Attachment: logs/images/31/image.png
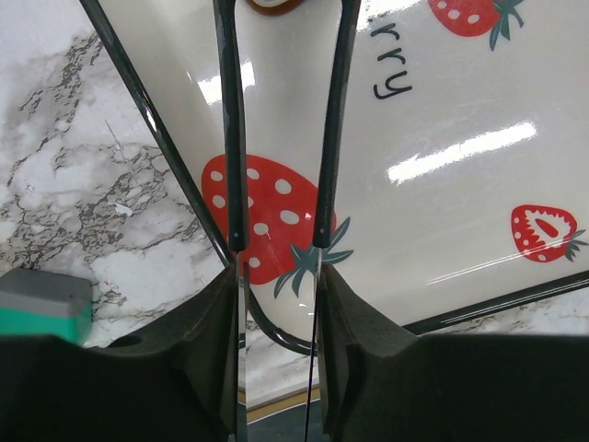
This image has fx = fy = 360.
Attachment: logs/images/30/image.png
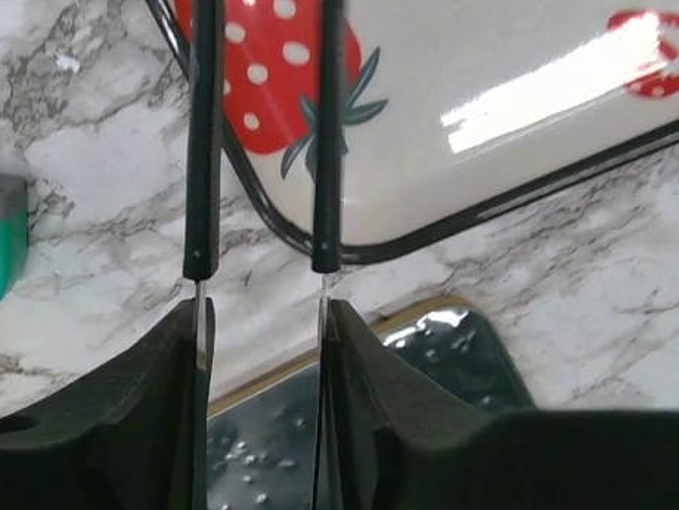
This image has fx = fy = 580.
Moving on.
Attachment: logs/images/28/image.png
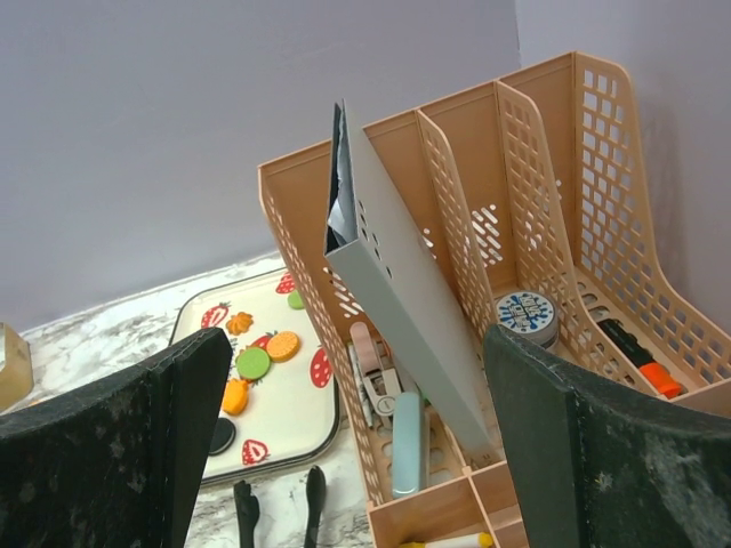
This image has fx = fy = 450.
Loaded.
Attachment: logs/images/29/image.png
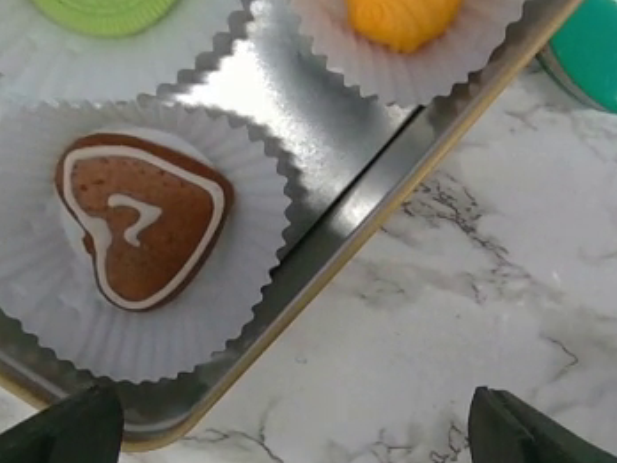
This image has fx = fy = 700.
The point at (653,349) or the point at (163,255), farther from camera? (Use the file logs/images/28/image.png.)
It would be the point at (163,255).
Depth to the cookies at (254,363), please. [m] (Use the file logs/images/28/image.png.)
I'd estimate 0.605m.
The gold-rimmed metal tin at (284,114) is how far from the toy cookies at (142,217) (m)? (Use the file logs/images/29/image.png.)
It's about 0.050m.
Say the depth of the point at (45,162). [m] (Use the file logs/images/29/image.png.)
Roughly 0.192m.
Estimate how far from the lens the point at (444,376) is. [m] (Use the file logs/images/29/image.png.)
Somewhere near 0.229m.
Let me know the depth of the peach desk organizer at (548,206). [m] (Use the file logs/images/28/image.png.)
It's about 0.411m away.
